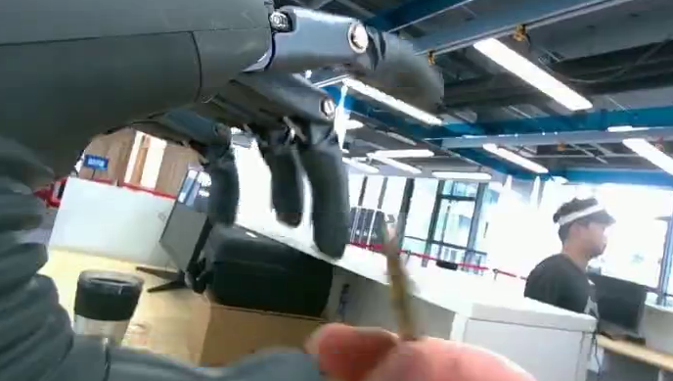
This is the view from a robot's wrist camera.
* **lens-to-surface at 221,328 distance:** 0.672 m
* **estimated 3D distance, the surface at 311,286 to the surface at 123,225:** 1.010 m
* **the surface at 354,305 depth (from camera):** 0.785 m
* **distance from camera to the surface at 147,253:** 1.460 m
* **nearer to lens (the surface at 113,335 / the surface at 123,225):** the surface at 113,335
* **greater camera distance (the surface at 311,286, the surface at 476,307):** the surface at 311,286
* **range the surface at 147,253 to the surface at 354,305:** 0.969 m
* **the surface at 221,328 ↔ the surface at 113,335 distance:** 0.155 m
